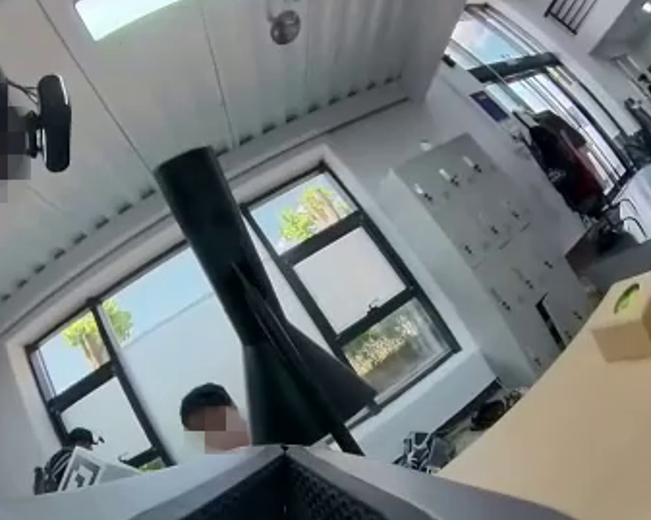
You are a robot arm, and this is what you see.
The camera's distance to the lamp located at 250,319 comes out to 0.7 ft.
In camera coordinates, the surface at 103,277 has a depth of 6.8 ft.
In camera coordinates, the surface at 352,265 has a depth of 8.5 ft.
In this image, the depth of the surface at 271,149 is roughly 7.9 ft.
